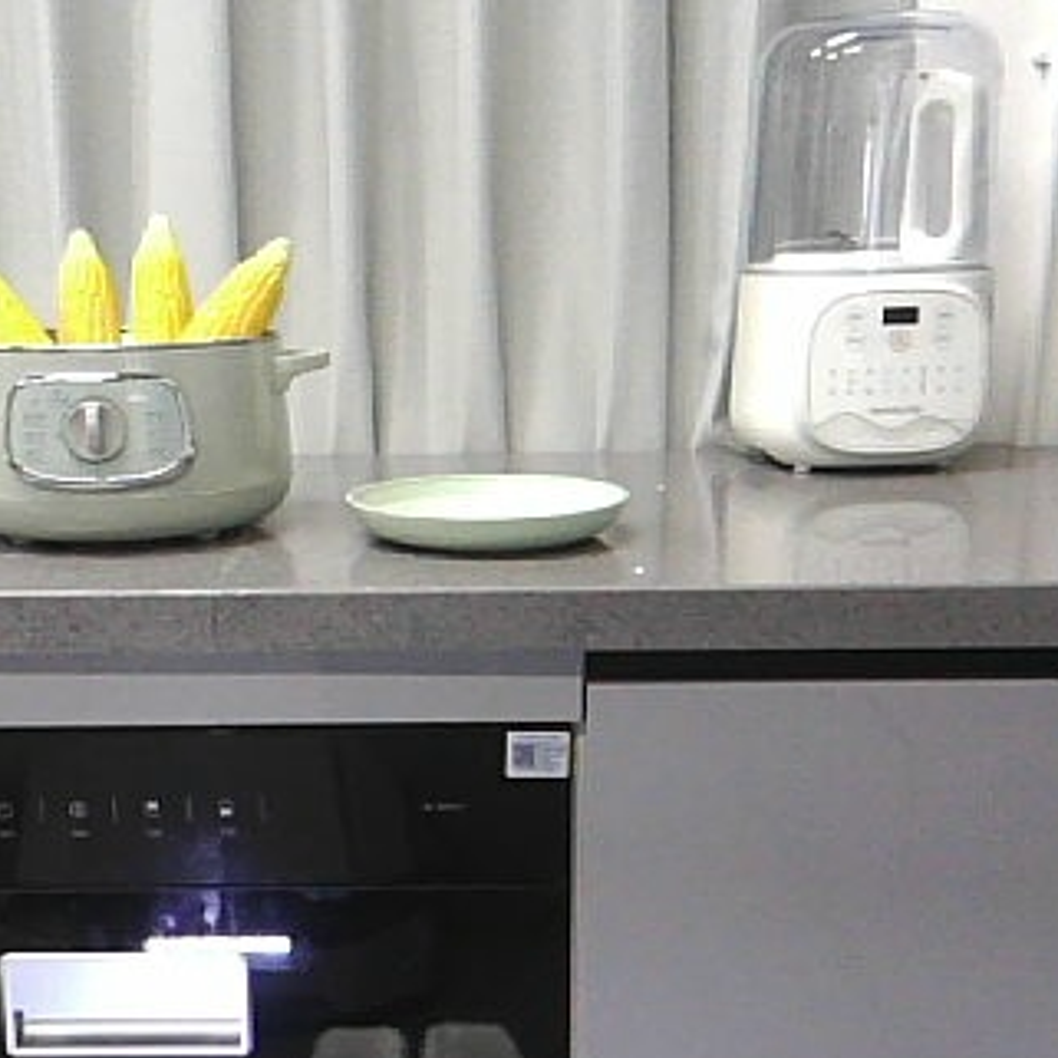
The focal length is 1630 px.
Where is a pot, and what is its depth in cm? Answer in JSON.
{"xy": [103, 443], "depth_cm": 105.6}
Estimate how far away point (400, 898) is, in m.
1.066
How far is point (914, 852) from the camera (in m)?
1.045
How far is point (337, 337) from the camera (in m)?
1.557
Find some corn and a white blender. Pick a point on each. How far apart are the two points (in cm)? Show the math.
Corn: at (159, 298), depth ≈ 122.0 cm
White blender: at (868, 245), depth ≈ 141.8 cm
Offset in the image plane ≈ 58.9 cm
Depth offset = 141.8 - 122.0 = 19.8 cm
Straight-line distance = √(offset in the image plane² + depth offset²) = √(58.9² + 19.8²) = 62.1 cm
